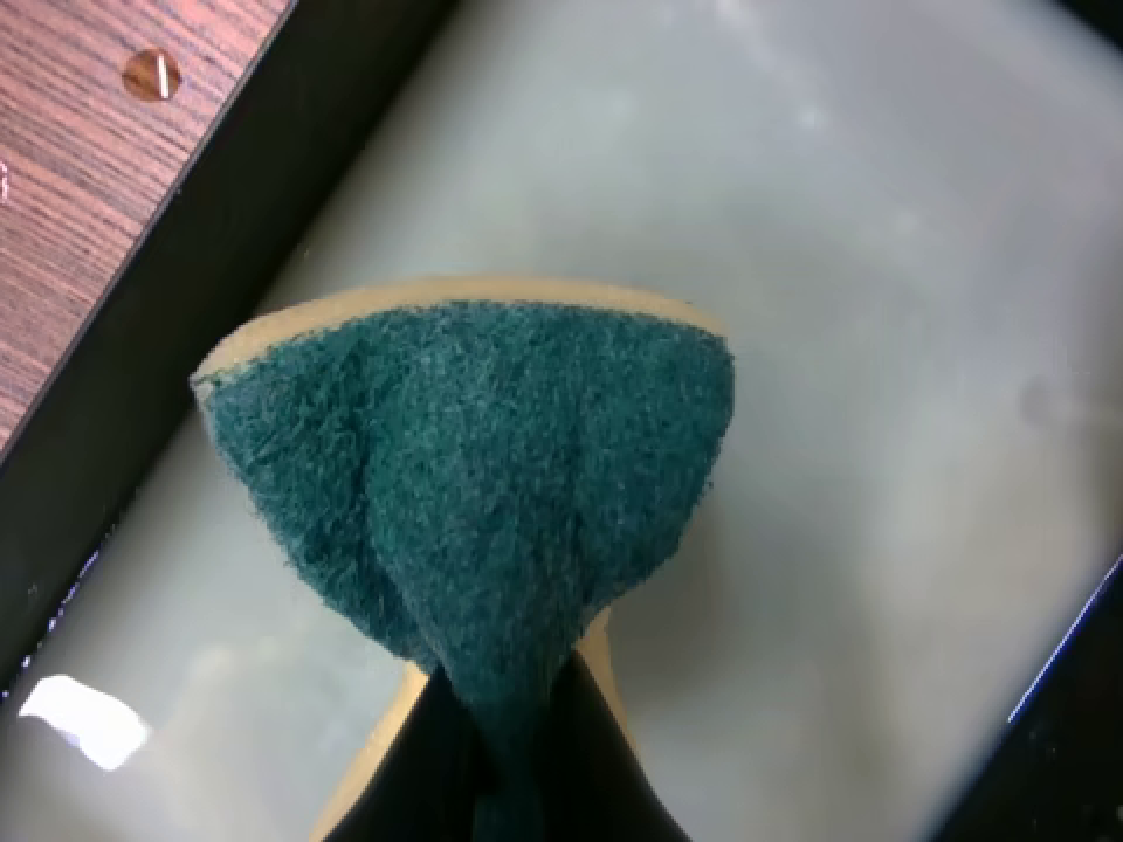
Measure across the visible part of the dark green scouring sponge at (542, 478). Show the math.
Actual span ~ 5.1 cm
Endpoints: (343, 614), (728, 353)
Span in the image = sqrt((728 - 343)**2 + (614 - 353)**2) = 465 px
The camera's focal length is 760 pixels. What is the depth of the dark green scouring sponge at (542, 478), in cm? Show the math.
Depth = focal length * actual span / span in the image = 760 * 5.1 / 465 = 8.3 cm
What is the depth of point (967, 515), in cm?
15.2
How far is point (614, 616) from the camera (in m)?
0.150
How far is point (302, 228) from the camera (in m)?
0.141
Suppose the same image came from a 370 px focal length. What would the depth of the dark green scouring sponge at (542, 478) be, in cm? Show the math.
Depth = focal length * actual span / span in the image = 370 * 5.1 / 465 = 4.1 cm
